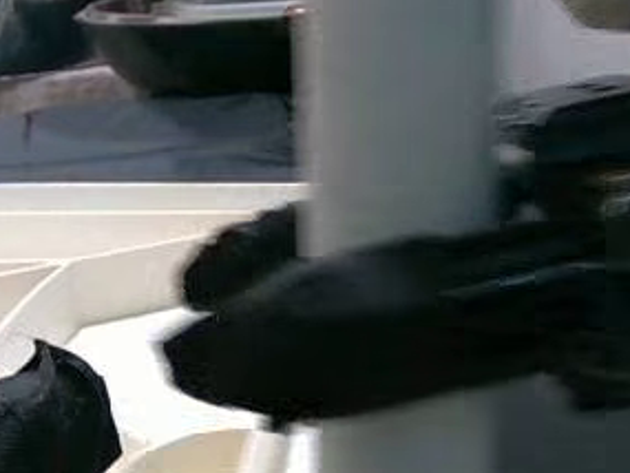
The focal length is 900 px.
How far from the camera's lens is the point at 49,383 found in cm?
9.0

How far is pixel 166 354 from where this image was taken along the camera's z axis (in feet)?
0.511

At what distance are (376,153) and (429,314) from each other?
0.027 m

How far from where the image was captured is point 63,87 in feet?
3.523

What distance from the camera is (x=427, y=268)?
13.9 centimetres

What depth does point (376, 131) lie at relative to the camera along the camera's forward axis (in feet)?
0.466

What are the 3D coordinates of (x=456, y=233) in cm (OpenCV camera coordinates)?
(2.2, 0.0, 14.4)

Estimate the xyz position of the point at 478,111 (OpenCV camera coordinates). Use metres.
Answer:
(0.025, -0.019, 0.142)

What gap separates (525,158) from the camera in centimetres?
14.9

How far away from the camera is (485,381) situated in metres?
0.145

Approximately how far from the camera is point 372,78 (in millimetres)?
141

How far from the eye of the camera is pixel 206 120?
0.785 meters

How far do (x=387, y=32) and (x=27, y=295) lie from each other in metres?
0.229

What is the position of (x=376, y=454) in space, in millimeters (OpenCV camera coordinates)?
(10, 37, 153)
